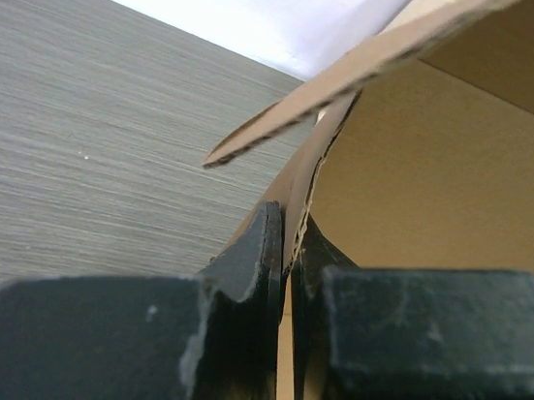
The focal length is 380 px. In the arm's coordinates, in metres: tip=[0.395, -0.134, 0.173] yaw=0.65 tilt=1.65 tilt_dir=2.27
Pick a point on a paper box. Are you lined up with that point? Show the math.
Paper box: at (463, 163)
Spot straight below the gripper: (172, 346)
Gap right in the picture ≈ 0.072 m
Gap up in the picture ≈ 0.030 m
Picture right, in the arm's axes = (cos(yaw), sin(yaw)) = (cos(0.65), sin(0.65)) = (0.796, 0.605)
Picture up, in the arm's axes = (-sin(yaw), cos(yaw)) = (-0.605, 0.796)
Move = gap right × picture right + gap up × picture up = 0.072 × (0.796, 0.605) + 0.030 × (-0.605, 0.796) = (0.039, 0.067) m
Goal = tip + move = (0.395, -0.134) + (0.039, 0.067) = (0.434, -0.067) m
Distance to move = √(0.039² + 0.067²) = 0.078 m
Lined up (within 0.02 m)? 0.078 ≥ 0.02, so no
